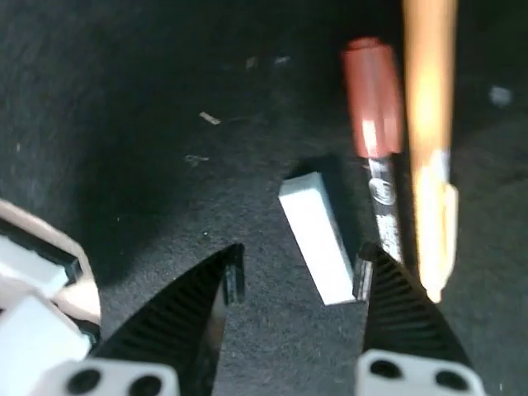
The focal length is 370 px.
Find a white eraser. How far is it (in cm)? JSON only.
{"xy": [303, 195], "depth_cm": 15.8}
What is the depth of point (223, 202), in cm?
17.5
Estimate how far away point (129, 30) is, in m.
0.141
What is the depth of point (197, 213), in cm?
17.9
